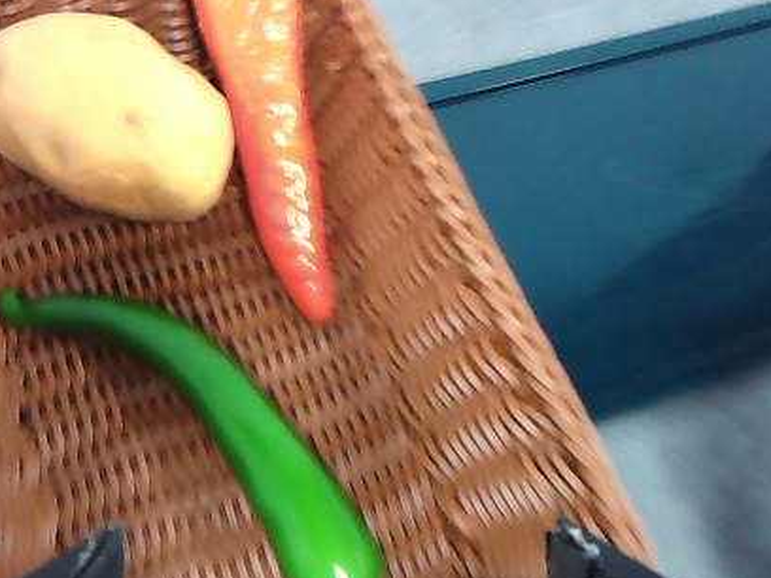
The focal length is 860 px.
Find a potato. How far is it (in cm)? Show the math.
Position in the image: (99, 112)
Endpoints: (56, 189), (153, 38)
Apparent span = √((153 - 56)² + (189 - 38)²) = 179 px
Actual span ≈ 6.1 cm
Depth = focal length × actual span / apparent span = 860 × 6.1 / 179 = 29.3 cm
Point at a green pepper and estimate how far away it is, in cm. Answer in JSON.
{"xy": [233, 425], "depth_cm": 27.7}
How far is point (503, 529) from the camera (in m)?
0.289
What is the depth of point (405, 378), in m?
0.313
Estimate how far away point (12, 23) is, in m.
0.315
